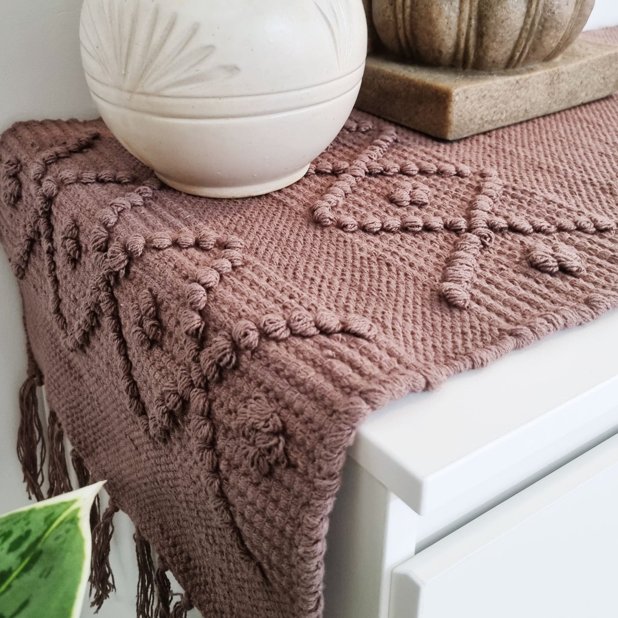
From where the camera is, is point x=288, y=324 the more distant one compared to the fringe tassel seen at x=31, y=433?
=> no
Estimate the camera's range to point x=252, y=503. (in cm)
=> ~37.2 cm
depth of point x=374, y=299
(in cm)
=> ~39.4 cm
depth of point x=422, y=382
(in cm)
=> ~35.4 cm
